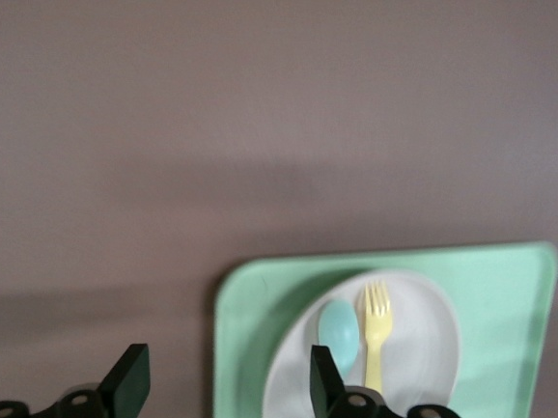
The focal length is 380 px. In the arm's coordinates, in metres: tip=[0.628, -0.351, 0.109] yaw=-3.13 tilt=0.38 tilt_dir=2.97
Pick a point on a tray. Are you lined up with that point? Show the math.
Tray: pixel (498, 285)
Spot straight below the gripper: (179, 299)
Error right in the picture ≈ 0.304 m
Error up in the picture ≈ -0.021 m, after correcting for the viewing angle (in raw pixels, the point is above the landing spot)
Picture right, in the arm's axes = (cos(yaw), sin(yaw)) = (cos(-3.13), sin(-3.13)) = (-1.000, -0.012)
Picture up, in the arm's axes = (-sin(yaw), cos(yaw)) = (0.012, -1.000)
Move = error right × picture right + error up × picture up = 0.304 × (-1.000, -0.012) + (-0.021) × (0.012, -1.000) = (-0.304, 0.017) m
Target = tip + move = (0.628, -0.351) + (-0.304, 0.017) = (0.324, -0.334) m
Distance to move = √((-0.304)² + 0.017²) = 0.304 m
Lined up (within 0.02 m)? 0.304 ≥ 0.02, so no
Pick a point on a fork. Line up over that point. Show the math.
Fork: pixel (378, 316)
Spot straight below the gripper: (179, 299)
Error right in the picture ≈ 0.166 m
Error up in the picture ≈ -0.033 m
Picture right, in the arm's axes = (cos(yaw), sin(yaw)) = (cos(-3.13), sin(-3.13)) = (-1.000, -0.012)
Picture up, in the arm's axes = (-sin(yaw), cos(yaw)) = (0.012, -1.000)
Move = error right × picture right + error up × picture up = 0.166 × (-1.000, -0.012) + (-0.033) × (0.012, -1.000) = (-0.166, 0.031) m
Target = tip + move = (0.628, -0.351) + (-0.166, 0.031) = (0.462, -0.320) m
Distance to move = √((-0.166)² + 0.031²) = 0.169 m
Already lined up (within 0.02 m)? 0.169 ≥ 0.02, so no
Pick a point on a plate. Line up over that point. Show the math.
Plate: pixel (421, 348)
Spot straight below the gripper: (179, 299)
Error right in the picture ≈ 0.214 m
Error up in the picture ≈ -0.070 m
Picture right, in the arm's axes = (cos(yaw), sin(yaw)) = (cos(-3.13), sin(-3.13)) = (-1.000, -0.012)
Picture up, in the arm's axes = (-sin(yaw), cos(yaw)) = (0.012, -1.000)
Move = error right × picture right + error up × picture up = 0.214 × (-1.000, -0.012) + (-0.070) × (0.012, -1.000) = (-0.215, 0.067) m
Target = tip + move = (0.628, -0.351) + (-0.215, 0.067) = (0.413, -0.284) m
Distance to move = √((-0.215)² + 0.067²) = 0.225 m
Already lined up (within 0.02 m)? 0.225 ≥ 0.02, so no
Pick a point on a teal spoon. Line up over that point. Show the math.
Teal spoon: pixel (338, 323)
Spot straight below the gripper: (179, 299)
Error right in the picture ≈ 0.125 m
Error up in the picture ≈ -0.032 m
Picture right, in the arm's axes = (cos(yaw), sin(yaw)) = (cos(-3.13), sin(-3.13)) = (-1.000, -0.012)
Picture up, in the arm's axes = (-sin(yaw), cos(yaw)) = (0.012, -1.000)
Move = error right × picture right + error up × picture up = 0.125 × (-1.000, -0.012) + (-0.032) × (0.012, -1.000) = (-0.125, 0.030) m
Target = tip + move = (0.628, -0.351) + (-0.125, 0.030) = (0.503, -0.321) m
Distance to move = √((-0.125)² + 0.030²) = 0.129 m
Already lined up (within 0.02 m)? 0.129 ≥ 0.02, so no
